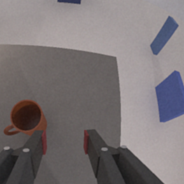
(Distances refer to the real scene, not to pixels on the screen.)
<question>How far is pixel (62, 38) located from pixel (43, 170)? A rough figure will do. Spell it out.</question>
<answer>one thousand six hundred fifty-three millimetres</answer>
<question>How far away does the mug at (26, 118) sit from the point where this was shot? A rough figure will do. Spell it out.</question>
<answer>two hundred ninety-six millimetres</answer>
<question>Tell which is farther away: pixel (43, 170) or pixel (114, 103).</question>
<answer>pixel (114, 103)</answer>
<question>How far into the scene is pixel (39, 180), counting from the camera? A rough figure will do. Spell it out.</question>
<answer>two hundred forty millimetres</answer>
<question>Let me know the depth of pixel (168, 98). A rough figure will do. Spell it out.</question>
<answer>one thousand two hundred seventy-eight millimetres</answer>
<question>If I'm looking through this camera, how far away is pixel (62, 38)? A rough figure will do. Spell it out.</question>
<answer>one thousand five hundred eighty-five millimetres</answer>
